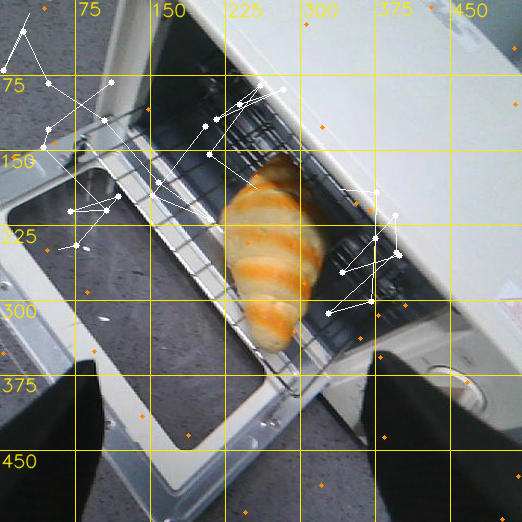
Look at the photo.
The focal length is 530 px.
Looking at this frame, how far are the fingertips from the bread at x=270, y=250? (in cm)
Right now, the bread at x=270, y=250 is 24.3 centimetres from the gripper tips.

